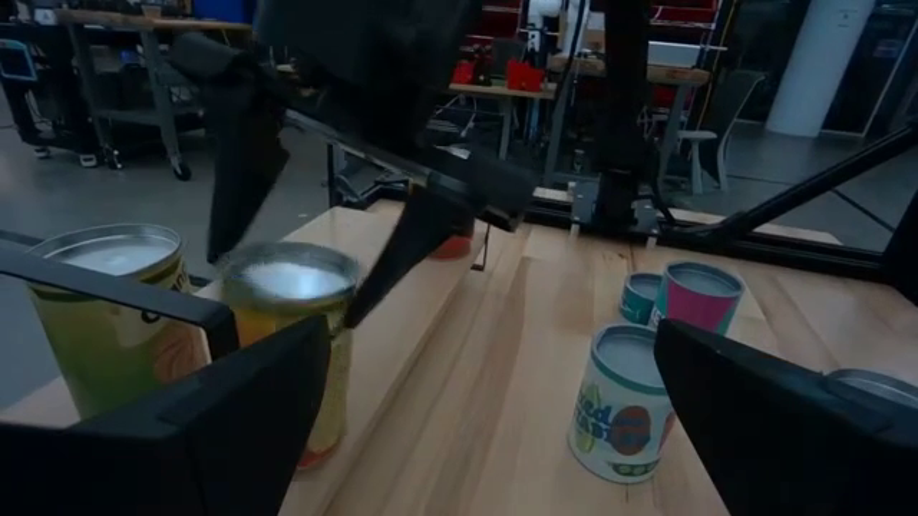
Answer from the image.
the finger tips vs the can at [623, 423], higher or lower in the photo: higher
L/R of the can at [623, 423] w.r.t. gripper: right
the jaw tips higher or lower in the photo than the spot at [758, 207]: lower
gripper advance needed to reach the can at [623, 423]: 133 mm
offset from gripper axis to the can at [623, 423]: 87 mm right; 132 mm down
